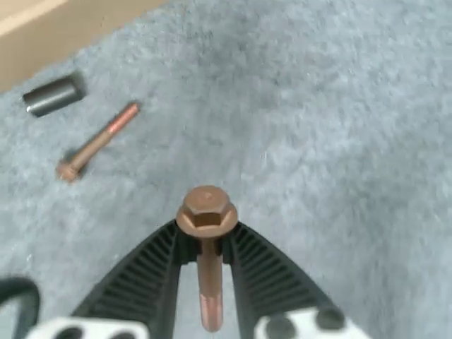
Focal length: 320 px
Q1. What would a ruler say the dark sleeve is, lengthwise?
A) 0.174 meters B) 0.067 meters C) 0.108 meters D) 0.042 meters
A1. D)

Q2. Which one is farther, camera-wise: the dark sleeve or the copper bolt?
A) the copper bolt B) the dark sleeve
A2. B)

